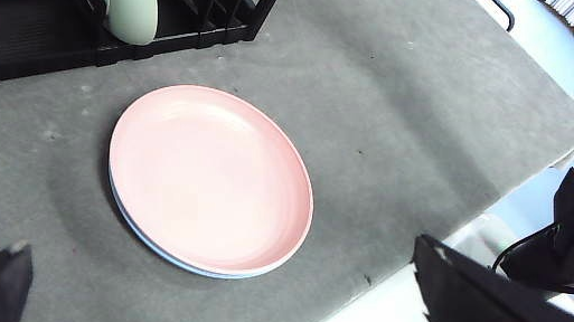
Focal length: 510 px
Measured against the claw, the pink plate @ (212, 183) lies left.
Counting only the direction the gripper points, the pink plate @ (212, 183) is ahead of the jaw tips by 33.9 cm.
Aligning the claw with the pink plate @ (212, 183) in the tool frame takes 1.3 cm to the left and 15.0 cm down.
